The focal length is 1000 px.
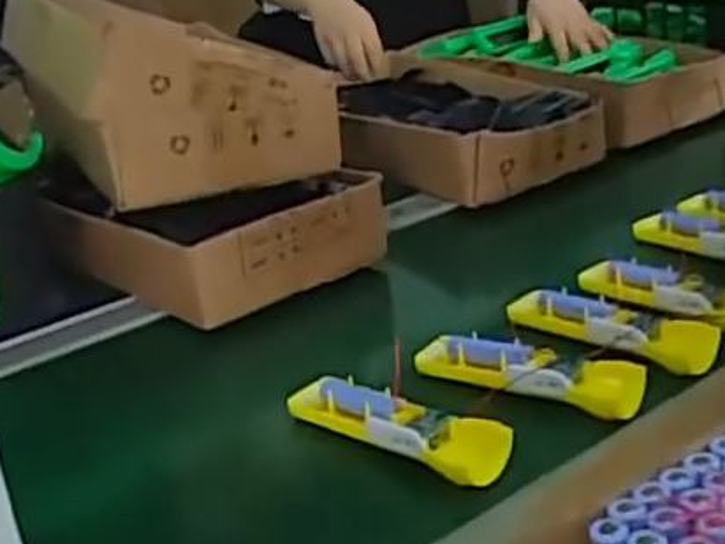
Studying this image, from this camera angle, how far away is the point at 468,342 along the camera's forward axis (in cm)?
71.6

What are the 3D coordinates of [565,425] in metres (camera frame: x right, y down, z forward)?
(0.133, 0.100, 0.658)

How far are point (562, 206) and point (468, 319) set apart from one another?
0.163 meters

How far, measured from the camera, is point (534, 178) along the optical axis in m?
1.013

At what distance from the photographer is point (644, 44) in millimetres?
1189

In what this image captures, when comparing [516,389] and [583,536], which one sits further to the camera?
[516,389]

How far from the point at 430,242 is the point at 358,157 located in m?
0.128

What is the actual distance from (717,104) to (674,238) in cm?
32.9

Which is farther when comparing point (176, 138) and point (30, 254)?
point (30, 254)

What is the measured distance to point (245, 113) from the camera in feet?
2.584

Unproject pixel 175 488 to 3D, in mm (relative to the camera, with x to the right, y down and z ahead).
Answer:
(-136, 157, 732)

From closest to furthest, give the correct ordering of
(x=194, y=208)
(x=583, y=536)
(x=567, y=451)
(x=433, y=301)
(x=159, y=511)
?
(x=583, y=536) → (x=567, y=451) → (x=159, y=511) → (x=194, y=208) → (x=433, y=301)

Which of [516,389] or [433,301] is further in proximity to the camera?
[433,301]

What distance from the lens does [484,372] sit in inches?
27.89

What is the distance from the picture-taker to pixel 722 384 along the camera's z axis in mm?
678

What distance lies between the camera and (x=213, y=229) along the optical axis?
816mm

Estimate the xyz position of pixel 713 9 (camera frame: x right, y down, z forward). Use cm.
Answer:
(37.8, -28.2, 107.8)

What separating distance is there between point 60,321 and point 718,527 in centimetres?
55.8

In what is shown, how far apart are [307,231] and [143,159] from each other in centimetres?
14.5

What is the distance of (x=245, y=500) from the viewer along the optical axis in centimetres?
73.0

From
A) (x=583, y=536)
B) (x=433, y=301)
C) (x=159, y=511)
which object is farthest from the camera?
(x=433, y=301)

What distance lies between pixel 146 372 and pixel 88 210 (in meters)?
0.180

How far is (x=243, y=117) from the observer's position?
788 millimetres
